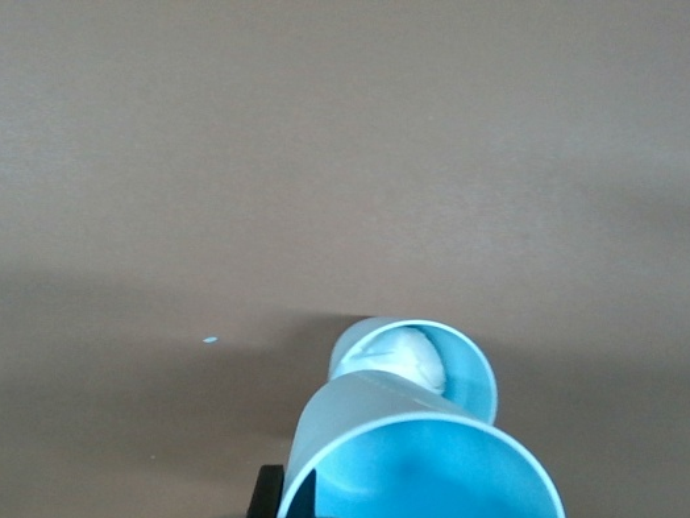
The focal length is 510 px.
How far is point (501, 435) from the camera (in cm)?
13.7
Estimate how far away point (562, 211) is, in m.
0.300
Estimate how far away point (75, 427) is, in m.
0.298
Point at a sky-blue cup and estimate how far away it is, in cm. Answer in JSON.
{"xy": [412, 461], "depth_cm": 21.6}
